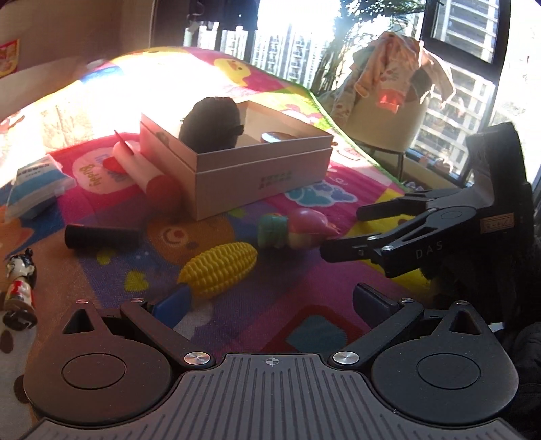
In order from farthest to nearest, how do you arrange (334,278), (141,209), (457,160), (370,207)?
(457,160), (370,207), (141,209), (334,278)

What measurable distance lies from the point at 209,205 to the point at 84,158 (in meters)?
0.253

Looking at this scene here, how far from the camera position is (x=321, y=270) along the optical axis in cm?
21.3

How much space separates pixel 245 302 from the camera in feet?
0.579

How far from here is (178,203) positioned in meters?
0.239

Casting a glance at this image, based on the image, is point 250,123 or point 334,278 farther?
point 250,123

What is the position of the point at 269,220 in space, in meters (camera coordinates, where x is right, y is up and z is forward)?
(-0.001, 0.002, 0.208)

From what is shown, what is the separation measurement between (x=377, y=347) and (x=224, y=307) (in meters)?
0.126

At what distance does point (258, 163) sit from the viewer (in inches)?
9.72

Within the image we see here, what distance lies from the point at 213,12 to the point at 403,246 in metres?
2.126

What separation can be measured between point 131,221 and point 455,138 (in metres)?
2.464

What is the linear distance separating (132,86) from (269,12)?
2739 millimetres

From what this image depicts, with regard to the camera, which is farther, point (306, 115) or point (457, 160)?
point (457, 160)

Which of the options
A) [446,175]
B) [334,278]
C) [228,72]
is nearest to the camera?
[334,278]

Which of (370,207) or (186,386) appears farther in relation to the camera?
(370,207)

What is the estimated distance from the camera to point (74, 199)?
231mm

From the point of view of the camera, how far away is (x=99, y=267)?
17.0cm

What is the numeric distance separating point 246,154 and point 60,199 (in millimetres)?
233

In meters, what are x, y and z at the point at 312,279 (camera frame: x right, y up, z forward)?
(0.035, -0.047, 0.204)

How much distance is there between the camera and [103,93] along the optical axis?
333 mm

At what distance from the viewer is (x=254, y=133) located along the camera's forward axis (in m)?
0.428

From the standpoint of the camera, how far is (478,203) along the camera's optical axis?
0.141 m

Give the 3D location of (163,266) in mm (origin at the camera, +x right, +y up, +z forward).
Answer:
(-86, -35, 188)
